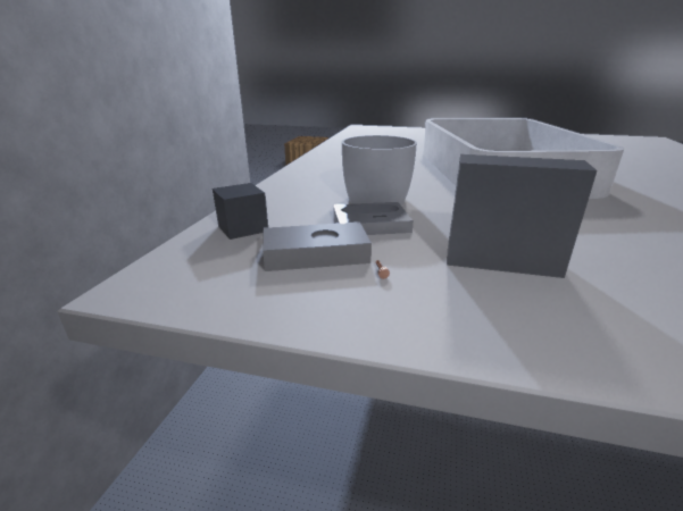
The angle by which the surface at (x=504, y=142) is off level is 90 deg.
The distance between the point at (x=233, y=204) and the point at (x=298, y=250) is 97 millimeters.
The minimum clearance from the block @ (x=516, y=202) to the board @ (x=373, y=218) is 50 millimeters.
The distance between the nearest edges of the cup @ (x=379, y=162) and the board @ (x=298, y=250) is 89 millimeters.
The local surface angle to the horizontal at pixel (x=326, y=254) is 90 deg.
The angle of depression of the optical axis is 26 deg.
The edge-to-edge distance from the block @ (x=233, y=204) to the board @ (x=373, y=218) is 72 millimeters.
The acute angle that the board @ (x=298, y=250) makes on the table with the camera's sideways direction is 9 deg.
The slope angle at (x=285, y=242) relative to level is 0 deg.
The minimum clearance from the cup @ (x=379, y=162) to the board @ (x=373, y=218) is 11 millimeters.
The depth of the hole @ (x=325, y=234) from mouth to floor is 3 millimeters.
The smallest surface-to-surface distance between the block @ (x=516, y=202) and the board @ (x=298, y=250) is 66 millimeters.
